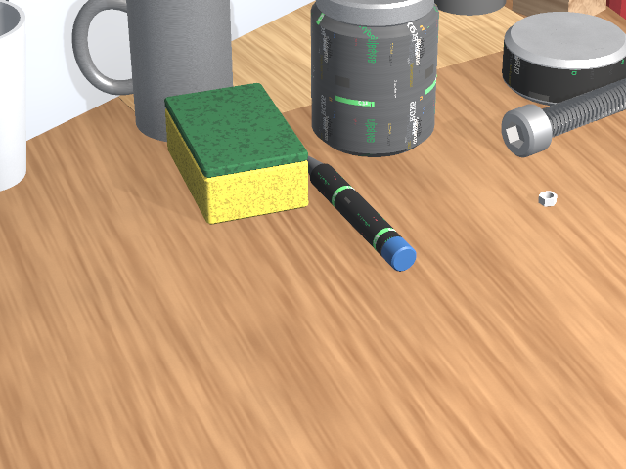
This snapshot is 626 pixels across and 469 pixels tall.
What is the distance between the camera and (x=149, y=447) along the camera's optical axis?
2.401 ft

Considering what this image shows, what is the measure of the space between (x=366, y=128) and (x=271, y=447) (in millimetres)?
280

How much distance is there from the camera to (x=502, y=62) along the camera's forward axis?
1.08m

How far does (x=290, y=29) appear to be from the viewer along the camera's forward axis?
1.13 meters

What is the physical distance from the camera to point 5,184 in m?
0.93

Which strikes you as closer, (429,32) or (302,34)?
(429,32)

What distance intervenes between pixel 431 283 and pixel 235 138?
0.15m

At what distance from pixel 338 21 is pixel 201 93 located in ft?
0.33

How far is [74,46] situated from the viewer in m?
0.98

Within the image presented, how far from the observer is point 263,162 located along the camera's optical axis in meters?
0.89

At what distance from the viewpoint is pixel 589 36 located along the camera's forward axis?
1034mm

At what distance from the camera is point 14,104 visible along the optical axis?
2.984 ft

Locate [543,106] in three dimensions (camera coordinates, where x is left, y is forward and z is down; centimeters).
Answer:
(-15.4, 102.5, -8.6)

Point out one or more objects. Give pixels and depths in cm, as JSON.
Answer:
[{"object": "sponge", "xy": [236, 152], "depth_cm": 89.5}, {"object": "can", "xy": [562, 56], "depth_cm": 100.9}]

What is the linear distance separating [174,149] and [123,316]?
6.35 inches

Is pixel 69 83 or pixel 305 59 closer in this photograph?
pixel 69 83

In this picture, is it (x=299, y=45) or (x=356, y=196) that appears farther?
(x=299, y=45)

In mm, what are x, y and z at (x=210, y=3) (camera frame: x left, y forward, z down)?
(63, 941, -142)
